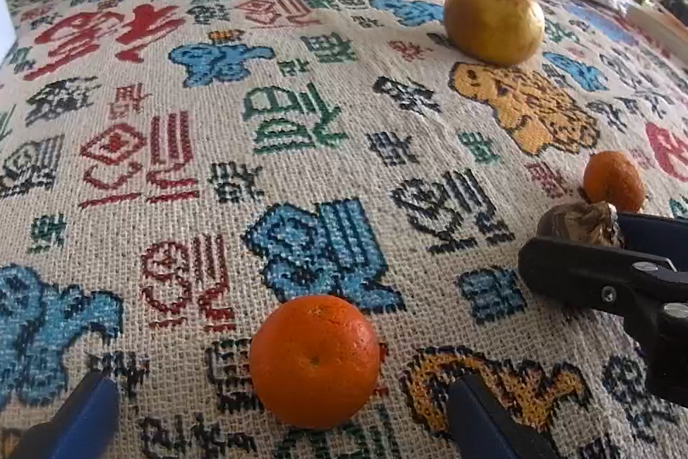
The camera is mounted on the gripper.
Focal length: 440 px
- range the big yellow-green round fruit at <490, 20> to the smaller mandarin at <314, 352> (centimetres): 22.9
- nearest pick (the big yellow-green round fruit, the smaller mandarin at <314, 352>): smaller mandarin
- the smaller mandarin at <314, 352> aperture needed (centimetres): 3.2
